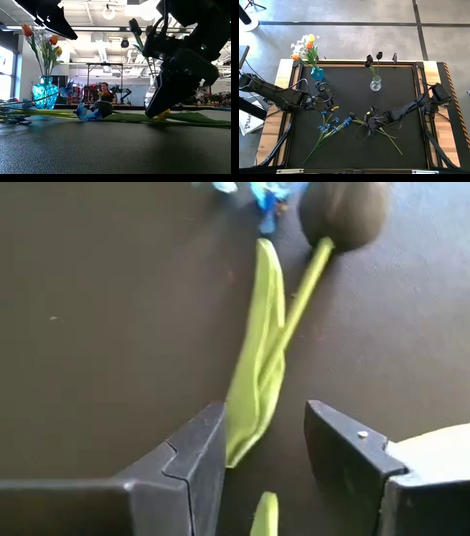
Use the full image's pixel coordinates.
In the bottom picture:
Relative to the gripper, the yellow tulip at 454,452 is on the right.
